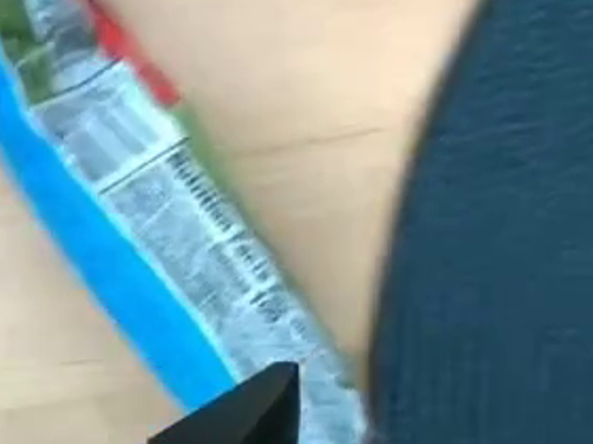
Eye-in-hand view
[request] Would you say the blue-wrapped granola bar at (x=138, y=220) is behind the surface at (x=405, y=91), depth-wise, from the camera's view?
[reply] no
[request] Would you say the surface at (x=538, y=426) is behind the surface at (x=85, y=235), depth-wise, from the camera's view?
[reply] yes
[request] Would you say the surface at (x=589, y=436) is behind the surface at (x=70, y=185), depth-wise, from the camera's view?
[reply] yes
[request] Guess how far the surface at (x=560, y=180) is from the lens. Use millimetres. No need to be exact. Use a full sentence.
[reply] The camera is separated from the surface at (x=560, y=180) by 160 mm.
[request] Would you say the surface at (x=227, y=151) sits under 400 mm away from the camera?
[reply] yes
